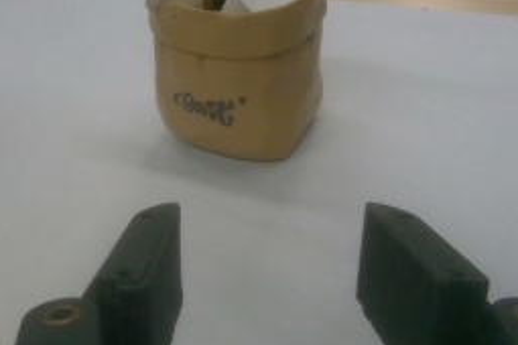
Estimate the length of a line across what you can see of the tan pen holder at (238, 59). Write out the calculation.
Real span ≈ 7.3 cm
Edges: (157, 61), (317, 61)
Apparent span = 317 - 157 = 160 px
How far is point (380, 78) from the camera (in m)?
0.27
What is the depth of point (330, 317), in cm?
16.2
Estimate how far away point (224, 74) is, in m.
0.19
